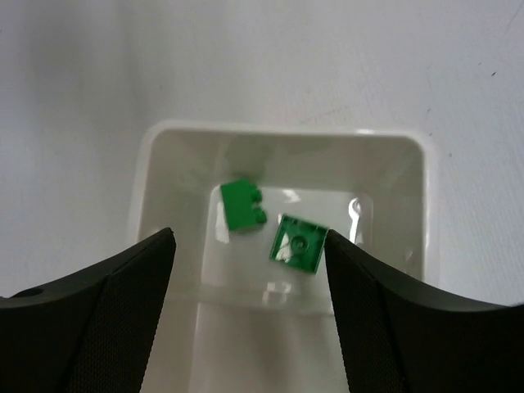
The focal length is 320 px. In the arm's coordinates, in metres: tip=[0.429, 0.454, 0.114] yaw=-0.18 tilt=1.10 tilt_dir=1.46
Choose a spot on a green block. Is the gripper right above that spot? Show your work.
Green block: at (297, 249)
Where the gripper would land: (268, 248)
Gap right in the image ≈ 0.022 m
Gap up in the image ≈ -0.001 m
Image right, in the arm's axes = (cos(yaw), sin(yaw)) = (cos(-0.18), sin(-0.18)) = (0.984, -0.179)
Image up, in the arm's axes = (-sin(yaw), cos(yaw)) = (0.179, 0.984)
Move = gap right × image right + gap up × image up = 0.022 × (0.984, -0.179) + (-0.001) × (0.179, 0.984) = (0.021, -0.005) m
Target = tip + move = (0.429, 0.454) + (0.021, -0.005) = (0.450, 0.449) m
Length of the move = √(0.021² + (-0.005)²) = 0.022 m
Lined up (within 0.02 m)? 0.022 ≥ 0.02, so no
